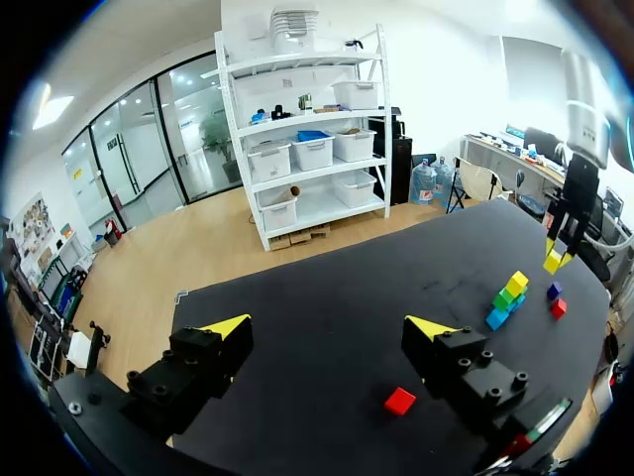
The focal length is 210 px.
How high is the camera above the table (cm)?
The camera is at 31.4 cm.
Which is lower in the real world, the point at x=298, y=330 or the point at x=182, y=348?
The point at x=298, y=330 is lower.
